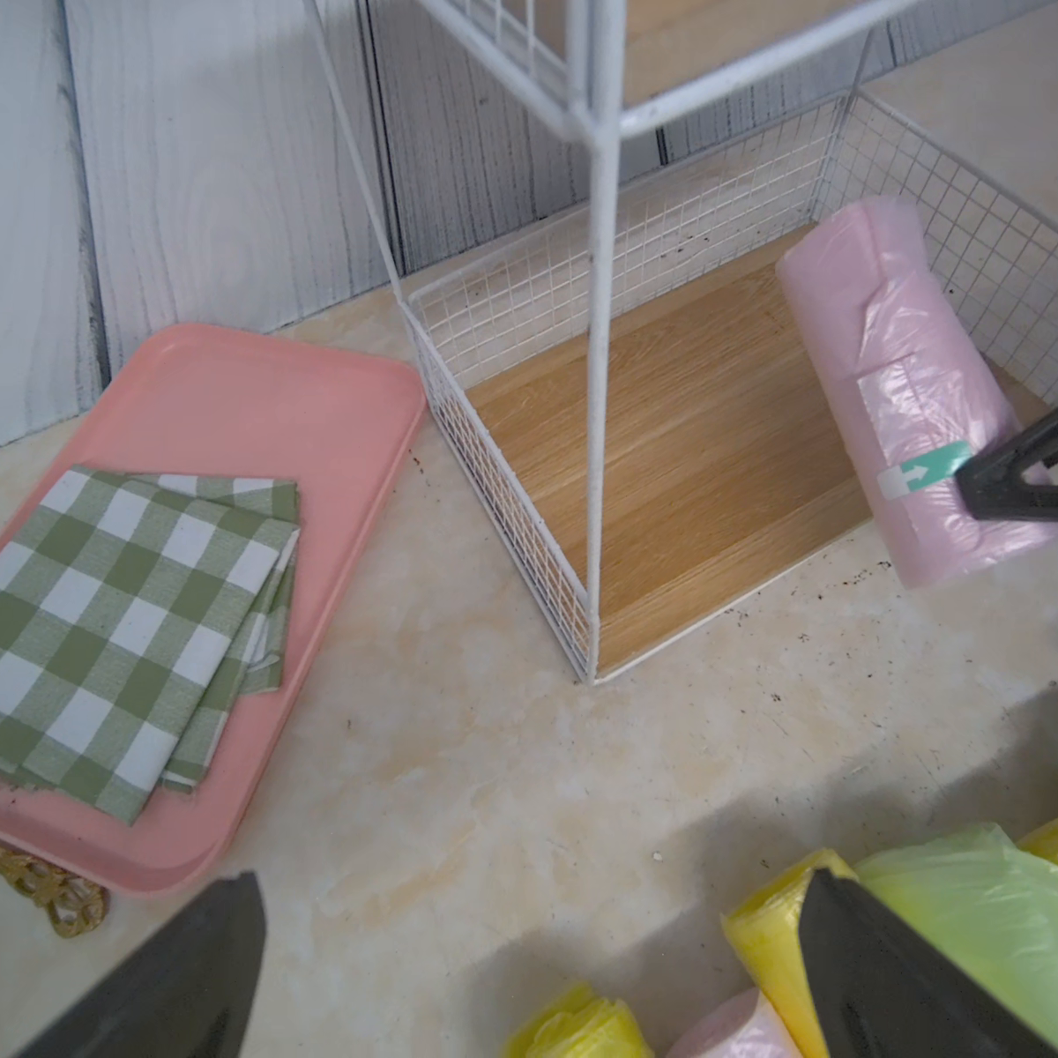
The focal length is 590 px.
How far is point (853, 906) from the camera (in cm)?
8.3
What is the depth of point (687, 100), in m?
0.09
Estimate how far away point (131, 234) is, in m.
0.37
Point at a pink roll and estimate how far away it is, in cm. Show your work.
Location: (919, 406)
Edges: (823, 222), (991, 564)
Span in the image = √((991 − 823)² + (564 − 222)²) = 381 px
Physical span ≈ 13.1 cm
Depth = focal length × physical span ÷ span in the image = 590 × 13.1 ÷ 381 = 20.3 cm
